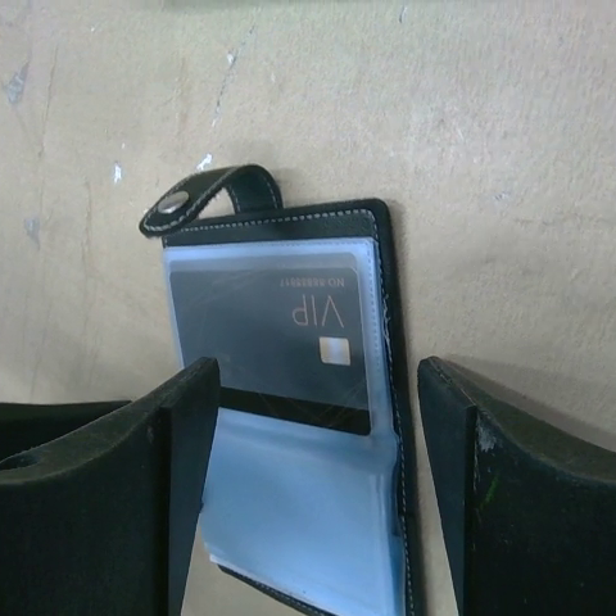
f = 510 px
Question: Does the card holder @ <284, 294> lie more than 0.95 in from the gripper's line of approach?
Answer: No

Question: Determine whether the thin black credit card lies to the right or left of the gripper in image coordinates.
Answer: left

